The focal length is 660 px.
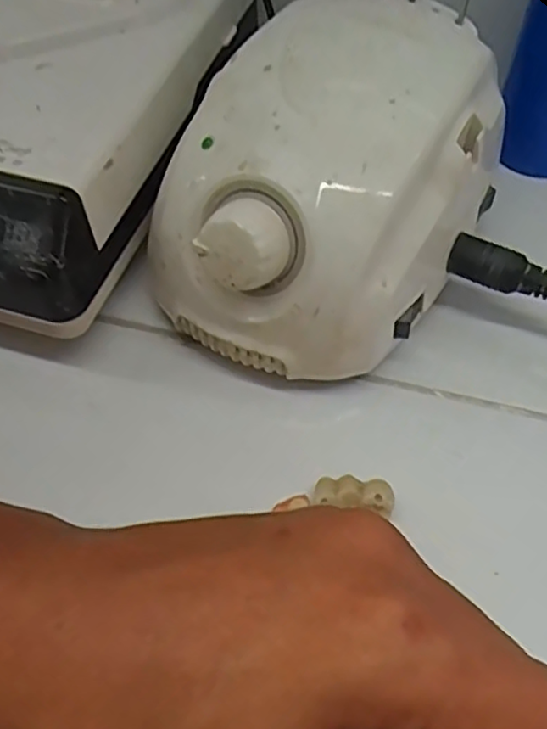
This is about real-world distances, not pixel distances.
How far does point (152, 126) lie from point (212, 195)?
0.168 ft

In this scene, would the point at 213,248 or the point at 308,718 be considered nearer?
the point at 308,718

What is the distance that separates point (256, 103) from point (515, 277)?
11.2 cm

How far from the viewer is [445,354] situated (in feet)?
0.876

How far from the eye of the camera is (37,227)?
0.708ft

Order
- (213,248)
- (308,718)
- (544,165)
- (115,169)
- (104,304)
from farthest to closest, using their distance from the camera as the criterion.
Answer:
(544,165) > (104,304) > (115,169) > (213,248) > (308,718)

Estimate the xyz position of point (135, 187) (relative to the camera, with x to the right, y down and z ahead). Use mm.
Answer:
(-53, -67, 251)

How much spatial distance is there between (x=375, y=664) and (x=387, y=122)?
0.165 m

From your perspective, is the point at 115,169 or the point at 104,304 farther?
the point at 104,304

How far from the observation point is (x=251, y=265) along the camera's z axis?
20.7cm

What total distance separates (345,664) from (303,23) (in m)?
0.218

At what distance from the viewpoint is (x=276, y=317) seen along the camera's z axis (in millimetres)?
226

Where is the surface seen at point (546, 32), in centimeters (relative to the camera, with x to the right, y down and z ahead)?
(11.3, -13.7, 27.6)

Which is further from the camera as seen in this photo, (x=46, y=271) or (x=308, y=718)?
(x=46, y=271)

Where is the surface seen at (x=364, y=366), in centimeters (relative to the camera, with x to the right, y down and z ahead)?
(3.3, 0.1, 24.0)

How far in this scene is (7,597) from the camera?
14.6 cm

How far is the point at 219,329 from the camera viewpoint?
23.8 cm

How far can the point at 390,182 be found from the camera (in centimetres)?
21.3

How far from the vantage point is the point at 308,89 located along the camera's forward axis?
0.222 metres

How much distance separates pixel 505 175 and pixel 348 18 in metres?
0.114

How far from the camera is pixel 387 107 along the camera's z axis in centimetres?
21.9

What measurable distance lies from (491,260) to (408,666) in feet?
0.531

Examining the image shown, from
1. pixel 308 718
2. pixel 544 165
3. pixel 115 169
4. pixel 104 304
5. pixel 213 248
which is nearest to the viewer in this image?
pixel 308 718
